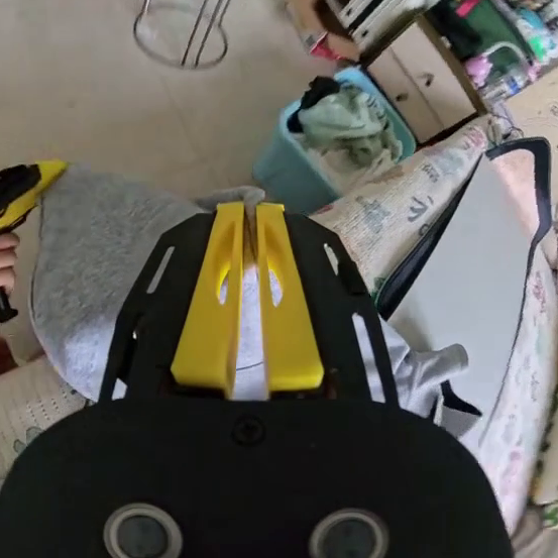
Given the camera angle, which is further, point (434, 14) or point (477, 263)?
point (434, 14)

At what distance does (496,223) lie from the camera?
729 mm

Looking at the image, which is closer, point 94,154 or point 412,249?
point 412,249

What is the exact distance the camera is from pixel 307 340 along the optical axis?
0.073 m

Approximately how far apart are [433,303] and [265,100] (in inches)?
38.03

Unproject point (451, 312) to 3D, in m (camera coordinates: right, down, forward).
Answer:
(0.326, 0.076, 0.494)

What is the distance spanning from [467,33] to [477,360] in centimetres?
139.4

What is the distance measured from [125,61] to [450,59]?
138.8 cm

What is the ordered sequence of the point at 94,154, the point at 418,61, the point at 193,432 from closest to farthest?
1. the point at 193,432
2. the point at 94,154
3. the point at 418,61

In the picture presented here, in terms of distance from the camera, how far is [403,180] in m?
0.541

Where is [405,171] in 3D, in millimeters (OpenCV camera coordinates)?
(286, -225, 566)

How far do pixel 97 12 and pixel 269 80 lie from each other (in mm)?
795

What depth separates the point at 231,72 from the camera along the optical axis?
2.975 ft

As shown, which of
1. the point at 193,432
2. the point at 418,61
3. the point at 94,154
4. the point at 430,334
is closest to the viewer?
the point at 193,432

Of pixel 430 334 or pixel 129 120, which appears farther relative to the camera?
pixel 129 120

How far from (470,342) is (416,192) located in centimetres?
33.4

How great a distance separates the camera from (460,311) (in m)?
0.514

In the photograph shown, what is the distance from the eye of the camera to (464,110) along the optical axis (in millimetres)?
978

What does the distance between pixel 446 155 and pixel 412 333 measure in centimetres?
54.6

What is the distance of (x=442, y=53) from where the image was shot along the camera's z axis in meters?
0.894

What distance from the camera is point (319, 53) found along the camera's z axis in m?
1.142

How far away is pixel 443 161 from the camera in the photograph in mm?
645

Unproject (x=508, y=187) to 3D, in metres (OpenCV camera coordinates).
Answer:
(0.943, -0.308, 0.905)
